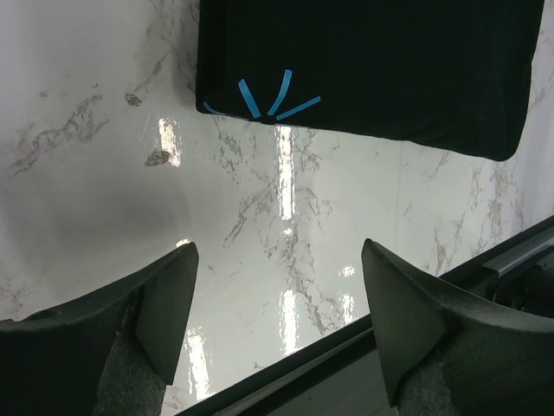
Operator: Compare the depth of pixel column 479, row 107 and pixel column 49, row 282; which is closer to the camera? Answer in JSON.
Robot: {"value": "pixel column 49, row 282"}
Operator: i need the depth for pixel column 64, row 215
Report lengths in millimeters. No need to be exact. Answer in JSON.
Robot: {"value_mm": 131}
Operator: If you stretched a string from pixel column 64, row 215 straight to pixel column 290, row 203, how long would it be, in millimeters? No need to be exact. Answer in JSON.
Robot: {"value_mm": 110}
